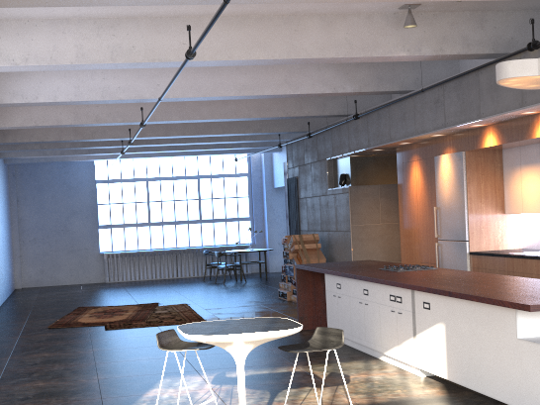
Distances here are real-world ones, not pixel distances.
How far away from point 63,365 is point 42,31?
3.98 metres

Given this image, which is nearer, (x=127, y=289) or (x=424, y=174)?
(x=424, y=174)

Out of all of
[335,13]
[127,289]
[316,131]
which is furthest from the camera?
[127,289]

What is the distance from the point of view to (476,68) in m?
10.6

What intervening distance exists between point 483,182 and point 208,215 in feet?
47.7

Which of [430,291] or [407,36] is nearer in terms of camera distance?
[430,291]

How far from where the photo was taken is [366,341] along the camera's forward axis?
10.2 m

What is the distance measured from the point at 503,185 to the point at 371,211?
3.73 m

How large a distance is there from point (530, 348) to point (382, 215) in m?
9.37

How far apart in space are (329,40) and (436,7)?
1272 millimetres

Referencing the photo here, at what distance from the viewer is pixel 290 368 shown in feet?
31.5

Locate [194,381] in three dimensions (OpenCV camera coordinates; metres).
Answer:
(-0.79, 1.88, 9.09)

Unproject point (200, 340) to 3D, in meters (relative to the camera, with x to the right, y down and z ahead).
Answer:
(-0.46, 0.90, 5.68)

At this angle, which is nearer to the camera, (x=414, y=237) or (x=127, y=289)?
(x=414, y=237)

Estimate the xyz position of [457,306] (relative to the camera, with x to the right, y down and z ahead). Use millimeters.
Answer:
(1652, 921, 7822)

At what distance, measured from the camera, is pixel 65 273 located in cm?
2502

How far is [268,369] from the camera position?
9613mm

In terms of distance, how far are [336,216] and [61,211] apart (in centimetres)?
1115

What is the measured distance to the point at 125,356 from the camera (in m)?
11.0

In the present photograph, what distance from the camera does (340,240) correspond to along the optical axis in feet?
53.9

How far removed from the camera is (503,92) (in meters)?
10.2

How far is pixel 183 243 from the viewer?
85.1 feet

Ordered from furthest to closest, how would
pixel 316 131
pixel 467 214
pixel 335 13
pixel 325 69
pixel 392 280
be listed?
1. pixel 316 131
2. pixel 325 69
3. pixel 467 214
4. pixel 335 13
5. pixel 392 280
